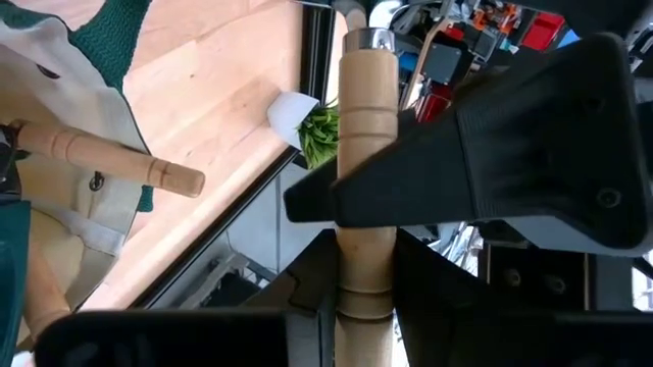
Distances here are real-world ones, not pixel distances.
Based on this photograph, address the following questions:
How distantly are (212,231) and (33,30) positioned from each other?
0.456m

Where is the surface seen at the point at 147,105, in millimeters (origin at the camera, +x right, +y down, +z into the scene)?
(-183, -80, 332)

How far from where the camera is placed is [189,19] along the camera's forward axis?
328 mm

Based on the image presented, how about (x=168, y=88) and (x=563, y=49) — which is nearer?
(x=563, y=49)

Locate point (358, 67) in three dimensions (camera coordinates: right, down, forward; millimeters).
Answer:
(8, -32, 91)

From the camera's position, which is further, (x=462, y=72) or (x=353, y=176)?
(x=462, y=72)

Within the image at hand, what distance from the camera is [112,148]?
176 mm

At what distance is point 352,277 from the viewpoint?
0.090 meters

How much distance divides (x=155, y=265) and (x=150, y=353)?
499 mm

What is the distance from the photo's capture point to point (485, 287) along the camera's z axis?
0.066 m

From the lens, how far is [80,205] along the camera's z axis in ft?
0.627

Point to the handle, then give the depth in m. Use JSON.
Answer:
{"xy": [363, 275], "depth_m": 0.090}

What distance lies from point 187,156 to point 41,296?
0.909 ft

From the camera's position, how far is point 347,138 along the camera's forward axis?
0.094 m

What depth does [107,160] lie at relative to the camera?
0.176m

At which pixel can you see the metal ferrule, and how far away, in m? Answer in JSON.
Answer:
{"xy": [368, 41], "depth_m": 0.091}

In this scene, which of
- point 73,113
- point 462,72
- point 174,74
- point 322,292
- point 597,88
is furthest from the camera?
point 462,72

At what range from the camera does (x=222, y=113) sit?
446 millimetres

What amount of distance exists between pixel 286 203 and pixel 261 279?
2.875m
